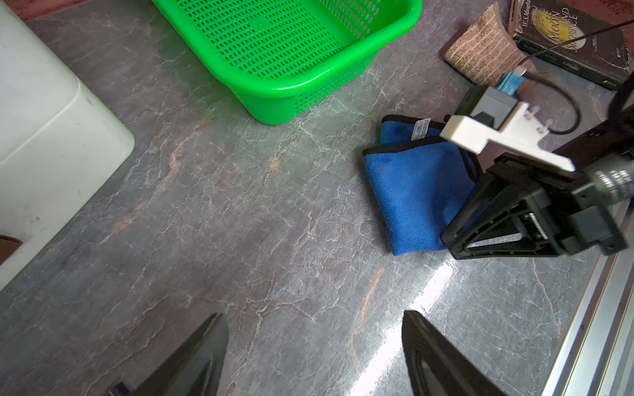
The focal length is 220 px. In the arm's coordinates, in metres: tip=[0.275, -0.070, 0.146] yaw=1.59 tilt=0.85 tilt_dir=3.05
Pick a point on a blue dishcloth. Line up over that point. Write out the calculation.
Blue dishcloth: at (411, 192)
Spot straight below the gripper: (298, 302)
Gap right in the image ≈ 0.133 m
Gap up in the image ≈ 0.112 m
Image right, in the arm's axes = (cos(yaw), sin(yaw)) = (cos(1.59), sin(1.59)) = (-0.019, 1.000)
Image up, in the arm's axes = (-sin(yaw), cos(yaw)) = (-1.000, -0.019)
Move = gap right · image right + gap up · image up = 0.133 · (-0.019, 1.000) + 0.112 · (-1.000, -0.019) = (-0.115, 0.131) m
Goal = tip + move = (0.275, -0.070) + (-0.115, 0.131) = (0.160, 0.061) m
Length of the move = √((-0.115)² + 0.131²) = 0.174 m
Lined up already (within 0.02 m)? 0.174 ≥ 0.02, so no
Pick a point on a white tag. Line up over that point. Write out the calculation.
White tag: at (420, 128)
Spot straight below the gripper: (298, 302)
Gap right in the image ≈ 0.158 m
Gap up in the image ≈ 0.198 m
Image right, in the arm's axes = (cos(yaw), sin(yaw)) = (cos(1.59), sin(1.59)) = (-0.019, 1.000)
Image up, in the arm's axes = (-sin(yaw), cos(yaw)) = (-1.000, -0.019)
Move = gap right · image right + gap up · image up = 0.158 · (-0.019, 1.000) + 0.198 · (-1.000, -0.019) = (-0.201, 0.154) m
Goal = tip + move = (0.275, -0.070) + (-0.201, 0.154) = (0.074, 0.084) m
Length of the move = √((-0.201)² + 0.154²) = 0.253 m
Lined up already (within 0.02 m)? 0.253 ≥ 0.02, so no
